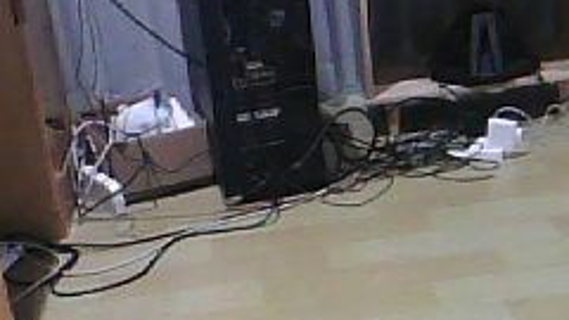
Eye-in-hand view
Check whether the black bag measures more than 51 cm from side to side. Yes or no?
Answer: no
